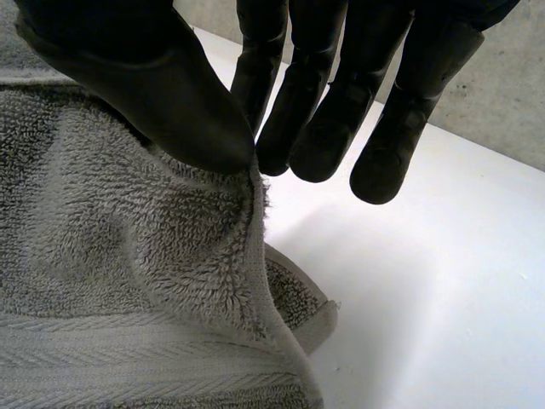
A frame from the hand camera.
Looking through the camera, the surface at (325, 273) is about 22.5 centimetres away.
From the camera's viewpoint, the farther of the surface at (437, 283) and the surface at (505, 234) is the surface at (505, 234).
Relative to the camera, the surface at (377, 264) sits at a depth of 24.2 centimetres.
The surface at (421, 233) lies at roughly 28.5 centimetres from the camera.
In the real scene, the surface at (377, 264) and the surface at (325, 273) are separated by 4.4 centimetres, point to point.
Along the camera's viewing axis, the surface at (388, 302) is 21.4 centimetres out.
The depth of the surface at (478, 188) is 40.2 centimetres.
